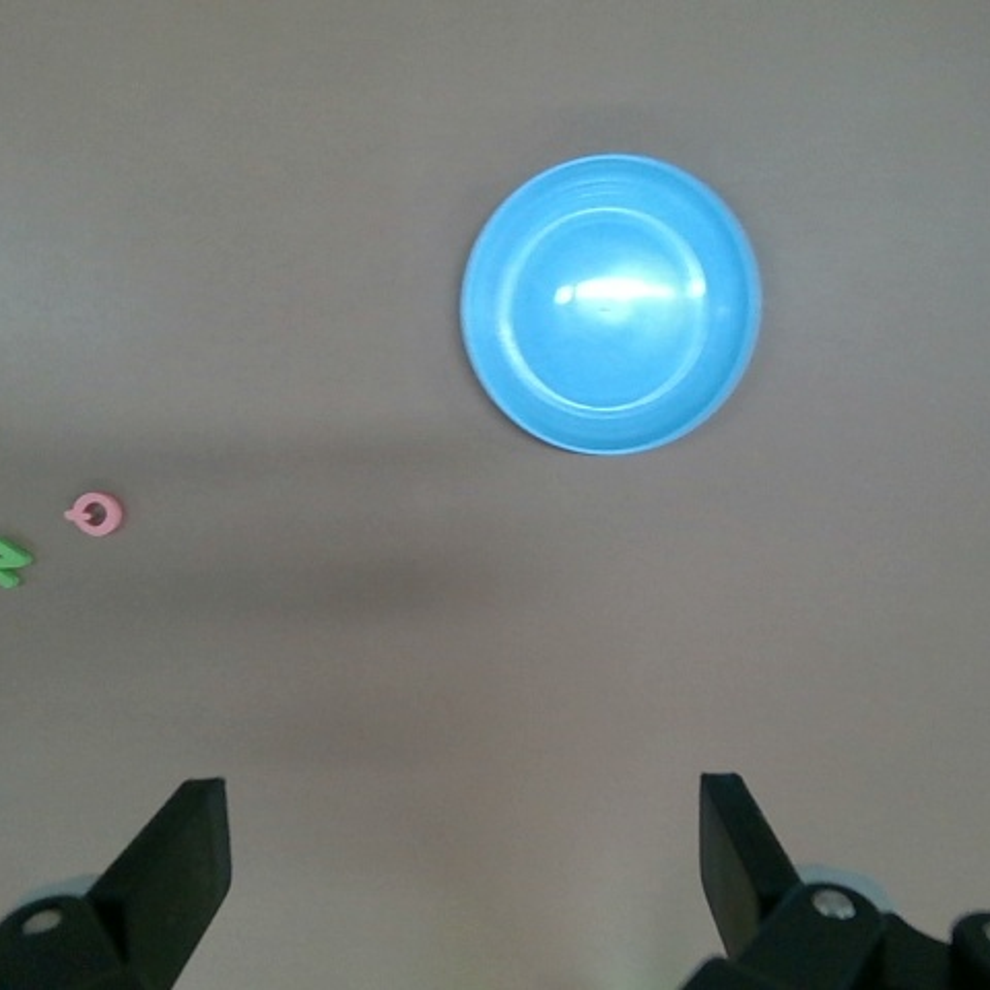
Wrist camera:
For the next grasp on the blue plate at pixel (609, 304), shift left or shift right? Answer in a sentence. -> To center on the blue plate at pixel (609, 304), the arm must translate right.
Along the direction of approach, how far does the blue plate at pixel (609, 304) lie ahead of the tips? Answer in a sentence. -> Along the tool axis, the blue plate at pixel (609, 304) sits beyond the tool tip by 408 mm.
